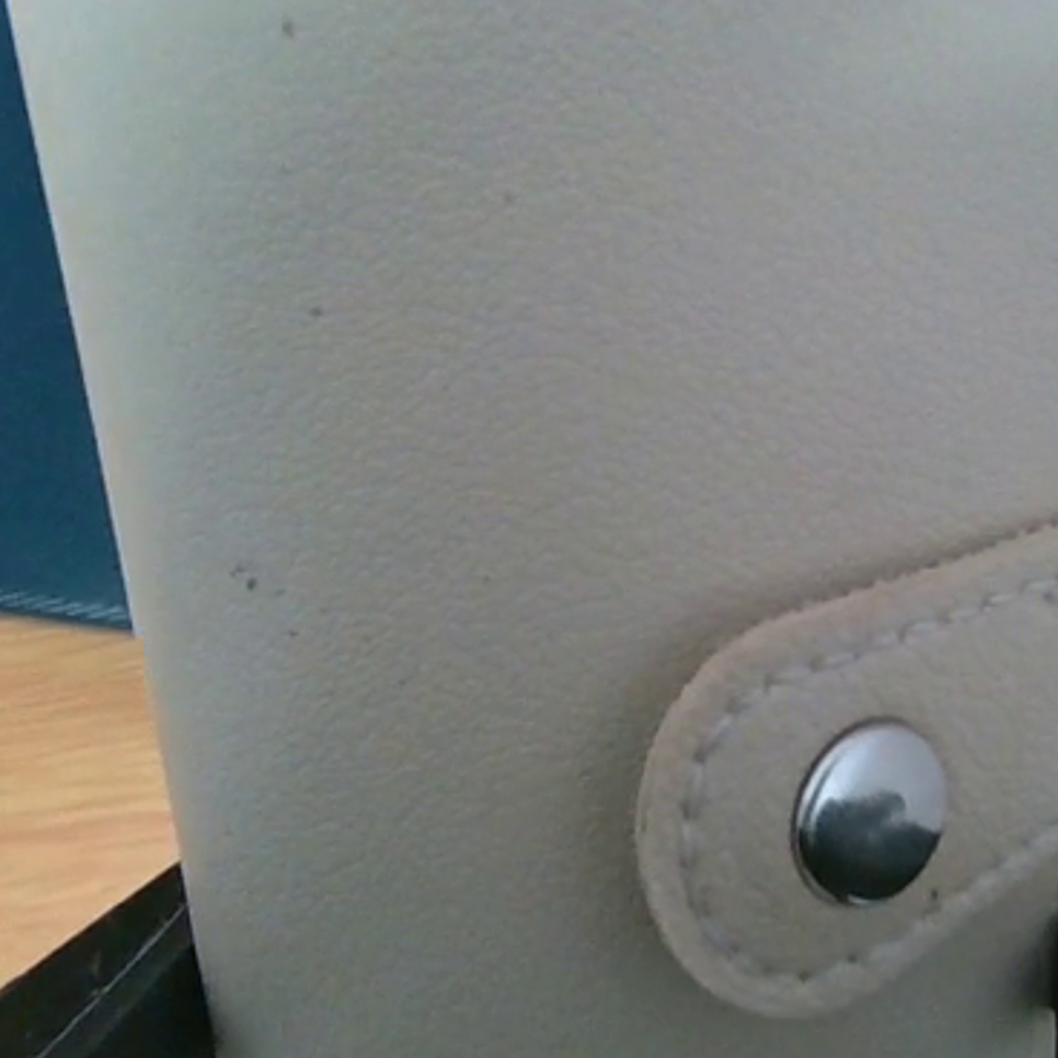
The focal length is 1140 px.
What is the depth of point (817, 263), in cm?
5.7
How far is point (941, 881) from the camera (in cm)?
6.6
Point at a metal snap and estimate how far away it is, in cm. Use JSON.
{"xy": [872, 812], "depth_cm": 6.2}
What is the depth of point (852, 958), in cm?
6.5
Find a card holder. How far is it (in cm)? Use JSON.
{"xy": [596, 375], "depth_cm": 5.7}
